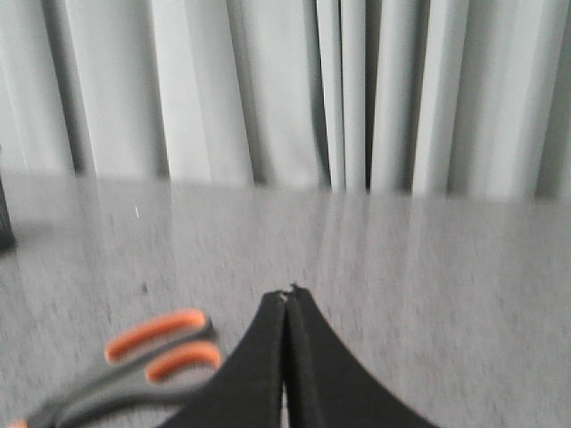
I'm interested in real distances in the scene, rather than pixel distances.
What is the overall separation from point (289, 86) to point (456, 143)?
249 mm

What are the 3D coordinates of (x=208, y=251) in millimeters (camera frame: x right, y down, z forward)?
(-79, 45, 428)

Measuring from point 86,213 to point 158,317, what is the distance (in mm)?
265

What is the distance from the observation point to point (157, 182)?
2.130 feet

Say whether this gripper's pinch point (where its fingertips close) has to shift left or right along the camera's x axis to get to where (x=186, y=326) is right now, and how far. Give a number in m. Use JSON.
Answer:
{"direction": "left", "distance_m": 0.071}

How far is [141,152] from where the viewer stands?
66.1 cm

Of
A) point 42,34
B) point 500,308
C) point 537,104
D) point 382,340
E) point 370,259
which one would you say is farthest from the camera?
point 42,34

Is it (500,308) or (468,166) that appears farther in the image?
(468,166)

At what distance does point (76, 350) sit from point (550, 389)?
11.36 inches

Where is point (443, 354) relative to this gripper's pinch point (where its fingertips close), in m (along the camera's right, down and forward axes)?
(0.098, 0.063, 0.163)

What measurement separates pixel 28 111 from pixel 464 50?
628 millimetres

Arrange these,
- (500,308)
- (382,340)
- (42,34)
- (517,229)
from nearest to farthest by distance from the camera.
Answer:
1. (382,340)
2. (500,308)
3. (517,229)
4. (42,34)

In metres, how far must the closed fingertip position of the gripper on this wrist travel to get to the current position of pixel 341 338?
0.191

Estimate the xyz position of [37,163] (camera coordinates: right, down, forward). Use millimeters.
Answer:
(-393, -65, 689)

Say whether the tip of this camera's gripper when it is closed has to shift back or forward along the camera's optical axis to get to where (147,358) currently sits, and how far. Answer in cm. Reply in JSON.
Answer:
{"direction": "forward", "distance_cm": 14.7}

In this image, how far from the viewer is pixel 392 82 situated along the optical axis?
59.1 cm

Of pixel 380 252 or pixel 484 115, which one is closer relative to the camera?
pixel 380 252

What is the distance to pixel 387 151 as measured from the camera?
2.039 ft

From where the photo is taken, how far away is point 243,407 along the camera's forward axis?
6.5cm

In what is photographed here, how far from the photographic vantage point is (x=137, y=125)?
2.130 feet

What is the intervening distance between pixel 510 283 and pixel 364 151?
1.014 ft

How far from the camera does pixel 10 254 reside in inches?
16.48

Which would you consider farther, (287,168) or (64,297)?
(287,168)

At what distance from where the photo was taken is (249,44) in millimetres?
613

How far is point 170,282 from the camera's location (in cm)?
36.9

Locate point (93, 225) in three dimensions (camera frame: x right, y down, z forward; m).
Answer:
(-0.220, 0.023, 0.494)

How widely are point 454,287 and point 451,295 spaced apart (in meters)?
0.015
